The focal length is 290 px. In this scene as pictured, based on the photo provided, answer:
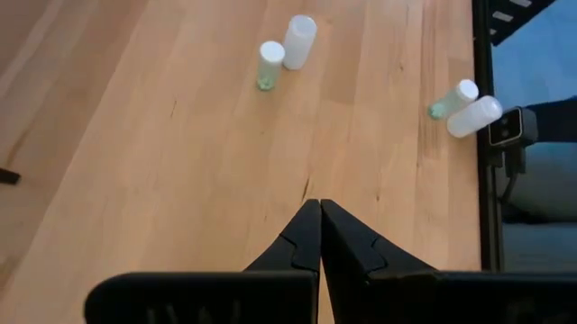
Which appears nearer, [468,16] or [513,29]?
[468,16]

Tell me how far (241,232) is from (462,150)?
1.036ft

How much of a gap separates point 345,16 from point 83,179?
15.47 inches

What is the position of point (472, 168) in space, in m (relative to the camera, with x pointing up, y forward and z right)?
(-0.005, 0.394, 0.248)

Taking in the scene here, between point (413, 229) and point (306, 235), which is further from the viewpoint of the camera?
point (413, 229)

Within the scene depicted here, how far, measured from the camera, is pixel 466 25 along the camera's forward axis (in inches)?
18.84

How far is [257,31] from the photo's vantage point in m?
0.383

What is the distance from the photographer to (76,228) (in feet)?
0.896

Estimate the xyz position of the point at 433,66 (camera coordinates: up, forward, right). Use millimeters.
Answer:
(148, 434, 213)

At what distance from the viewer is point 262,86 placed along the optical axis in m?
0.352

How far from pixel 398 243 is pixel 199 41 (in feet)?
1.121

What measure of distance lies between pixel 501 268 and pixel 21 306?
0.499m

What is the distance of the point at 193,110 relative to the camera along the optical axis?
33.2cm

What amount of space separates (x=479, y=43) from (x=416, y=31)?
116mm

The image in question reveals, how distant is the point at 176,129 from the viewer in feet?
1.056

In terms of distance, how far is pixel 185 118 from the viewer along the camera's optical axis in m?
0.328

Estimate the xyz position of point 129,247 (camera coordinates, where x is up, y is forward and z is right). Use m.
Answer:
(-0.079, 0.278, -0.155)

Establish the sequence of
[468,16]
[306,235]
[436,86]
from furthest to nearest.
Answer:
[468,16], [436,86], [306,235]

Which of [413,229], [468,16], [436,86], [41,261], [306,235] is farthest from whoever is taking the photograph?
[468,16]

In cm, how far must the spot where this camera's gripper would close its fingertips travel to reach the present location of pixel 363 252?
4.3

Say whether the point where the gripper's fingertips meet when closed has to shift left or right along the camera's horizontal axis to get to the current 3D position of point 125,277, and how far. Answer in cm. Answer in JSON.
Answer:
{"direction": "left", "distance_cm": 3.0}

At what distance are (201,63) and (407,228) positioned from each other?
0.318 m

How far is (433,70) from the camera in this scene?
431mm

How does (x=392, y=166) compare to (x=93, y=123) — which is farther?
(x=392, y=166)

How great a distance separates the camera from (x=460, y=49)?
18.04 inches

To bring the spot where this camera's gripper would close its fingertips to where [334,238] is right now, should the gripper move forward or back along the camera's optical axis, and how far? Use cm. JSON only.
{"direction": "back", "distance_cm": 3.2}

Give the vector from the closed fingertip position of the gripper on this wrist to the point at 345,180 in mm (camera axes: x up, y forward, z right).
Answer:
(0, 239, 55)
